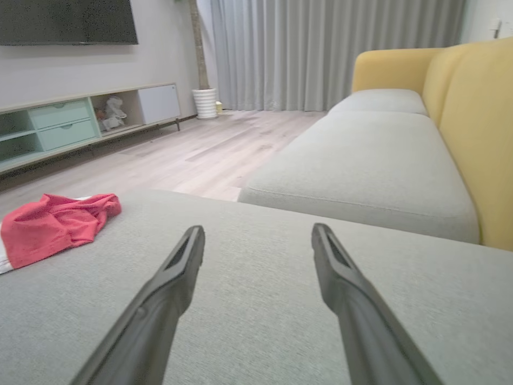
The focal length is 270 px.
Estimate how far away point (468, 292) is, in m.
0.29
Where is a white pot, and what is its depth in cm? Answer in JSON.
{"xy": [204, 96], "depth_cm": 343.1}
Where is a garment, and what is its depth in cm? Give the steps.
Pixel: (53, 224)
Edge pixels: (40, 200), (58, 251)
Size in pixels = √((58 − 40)² + (251 − 200)²) = 54 px
Real size ≈ 8.7 cm
Depth = focal length × real size ÷ size in pixels = 270 × 8.7 ÷ 54 = 43.5 cm
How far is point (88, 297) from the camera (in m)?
0.33
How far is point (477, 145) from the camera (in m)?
0.68
